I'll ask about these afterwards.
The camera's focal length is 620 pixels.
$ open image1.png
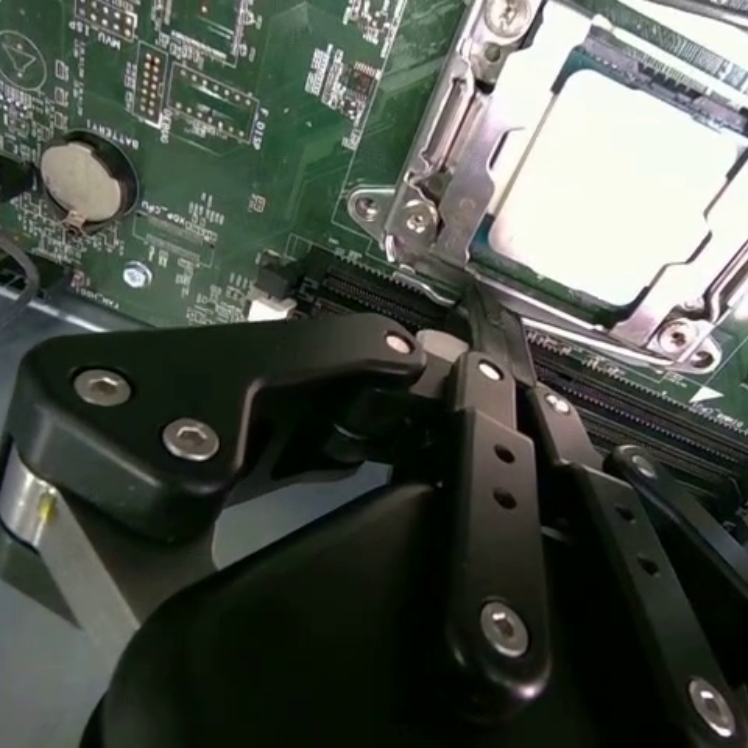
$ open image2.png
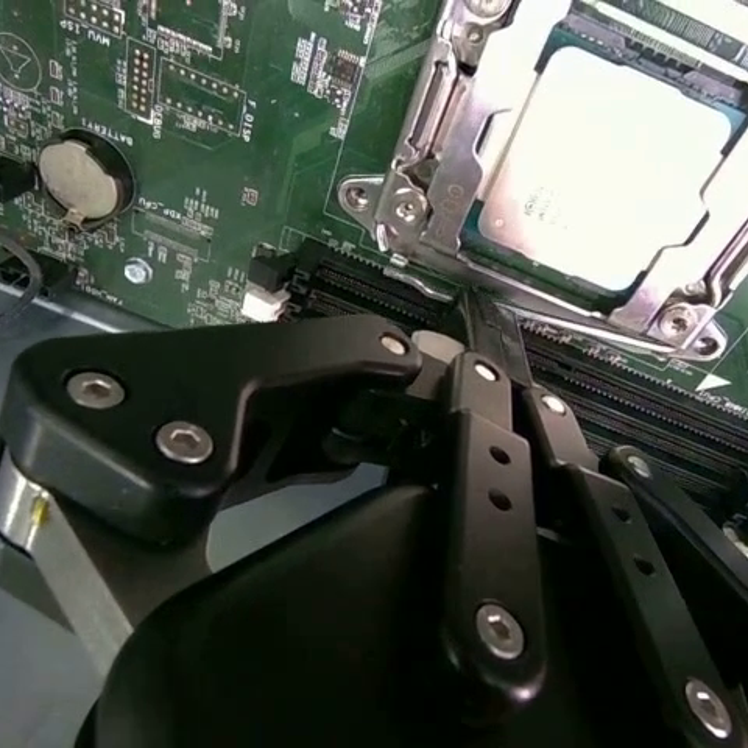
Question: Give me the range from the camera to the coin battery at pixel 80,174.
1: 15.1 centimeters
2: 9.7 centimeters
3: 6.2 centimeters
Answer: 1

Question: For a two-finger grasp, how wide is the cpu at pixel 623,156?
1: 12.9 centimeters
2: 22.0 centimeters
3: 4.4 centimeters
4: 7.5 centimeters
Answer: 3

